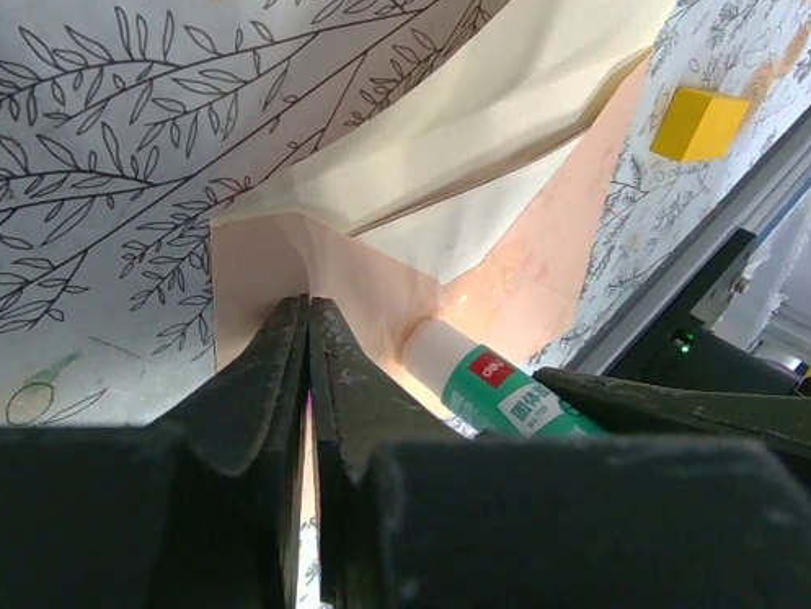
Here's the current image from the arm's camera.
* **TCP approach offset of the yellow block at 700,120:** 10.4 cm
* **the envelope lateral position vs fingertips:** 3.0 cm right
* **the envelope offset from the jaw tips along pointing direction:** 2.8 cm
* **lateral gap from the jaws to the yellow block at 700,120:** 13.8 cm right
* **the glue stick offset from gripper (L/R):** 4.6 cm right
